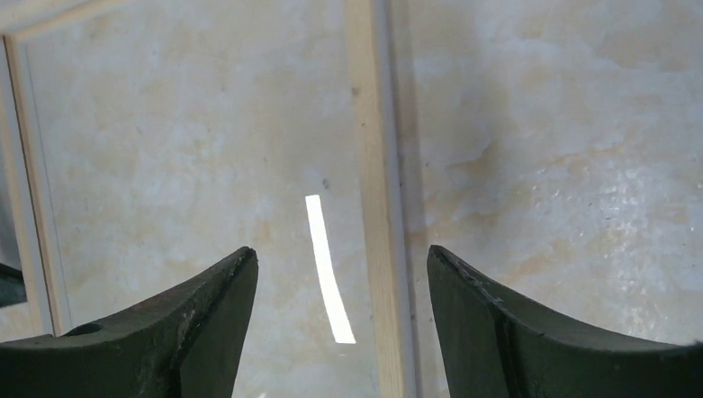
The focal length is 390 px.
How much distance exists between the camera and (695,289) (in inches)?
6.46

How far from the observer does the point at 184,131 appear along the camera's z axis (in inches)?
10.53

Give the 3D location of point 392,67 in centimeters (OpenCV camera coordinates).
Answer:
(2.1, -6.9, 20.6)

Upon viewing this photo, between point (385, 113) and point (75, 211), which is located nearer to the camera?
point (385, 113)

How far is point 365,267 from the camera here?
0.23 meters

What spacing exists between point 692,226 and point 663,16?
8.8 centimetres

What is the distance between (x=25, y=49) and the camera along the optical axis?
32.7 centimetres

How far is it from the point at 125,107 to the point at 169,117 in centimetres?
4.5

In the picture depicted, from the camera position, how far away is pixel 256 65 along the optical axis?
0.24 meters

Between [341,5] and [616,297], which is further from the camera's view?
[341,5]

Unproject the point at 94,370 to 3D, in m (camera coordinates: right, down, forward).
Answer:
(-0.036, 0.024, 0.054)

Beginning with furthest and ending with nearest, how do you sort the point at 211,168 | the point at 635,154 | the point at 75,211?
1. the point at 75,211
2. the point at 211,168
3. the point at 635,154

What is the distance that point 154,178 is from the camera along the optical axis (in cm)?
28.4

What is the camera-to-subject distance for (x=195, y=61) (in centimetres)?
25.7

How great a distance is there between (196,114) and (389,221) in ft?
0.49

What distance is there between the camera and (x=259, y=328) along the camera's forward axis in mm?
261

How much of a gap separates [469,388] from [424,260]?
0.11m

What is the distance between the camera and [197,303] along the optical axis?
0.09 meters

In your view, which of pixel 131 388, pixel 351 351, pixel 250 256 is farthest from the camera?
pixel 351 351

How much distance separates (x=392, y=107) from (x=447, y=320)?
0.401 feet

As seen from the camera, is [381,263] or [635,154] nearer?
[635,154]

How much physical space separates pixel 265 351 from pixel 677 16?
280 millimetres

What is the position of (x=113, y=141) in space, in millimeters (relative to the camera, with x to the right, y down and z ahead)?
(-183, -44, 297)
